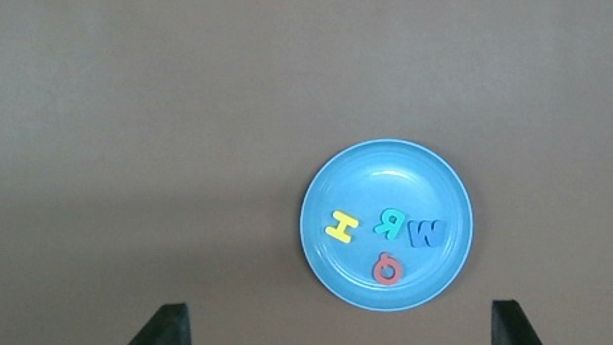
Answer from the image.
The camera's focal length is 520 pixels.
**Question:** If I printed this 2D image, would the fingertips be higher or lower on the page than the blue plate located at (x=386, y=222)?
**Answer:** In the 2D image, the fingertips appear lower than the blue plate located at (x=386, y=222).

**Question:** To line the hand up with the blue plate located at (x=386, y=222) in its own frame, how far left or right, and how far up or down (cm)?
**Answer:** It's 2.8 cm right and 10.9 cm down.

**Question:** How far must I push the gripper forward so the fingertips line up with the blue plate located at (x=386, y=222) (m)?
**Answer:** 0.429 m.

